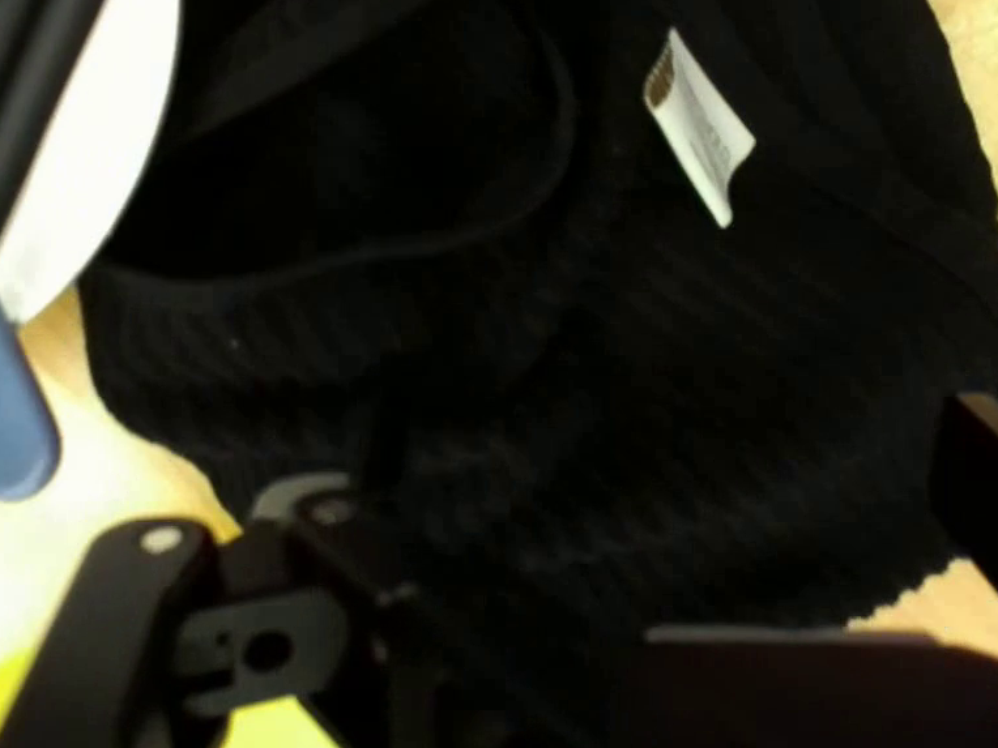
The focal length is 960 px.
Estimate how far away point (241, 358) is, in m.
0.239
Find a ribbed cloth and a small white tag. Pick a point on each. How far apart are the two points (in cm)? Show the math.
Ribbed cloth: at (427, 243), depth ≈ 23.9 cm
Small white tag: at (706, 132), depth ≈ 24.8 cm
Offset across the image ≈ 7.7 cm
Depth offset = 24.8 - 23.9 = 0.9 cm
Straight-line distance = √(offset across the image² + depth offset²) = √(7.7² + 0.9²) = 7.8 cm
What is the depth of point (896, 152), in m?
0.252
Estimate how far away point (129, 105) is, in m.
0.212
